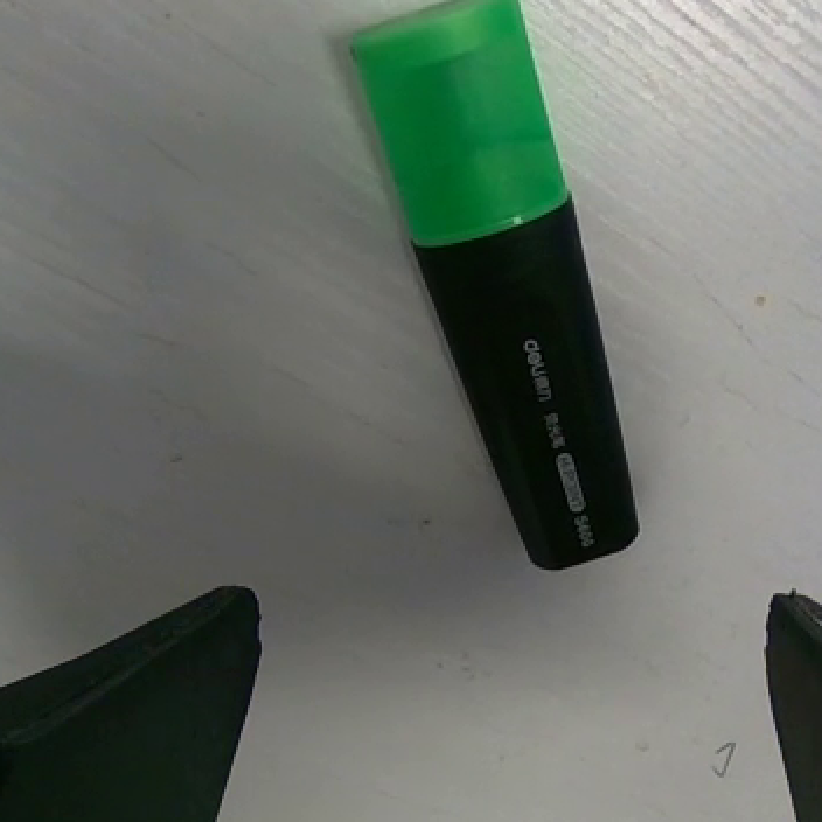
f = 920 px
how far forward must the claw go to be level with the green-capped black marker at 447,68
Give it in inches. 2.1 in
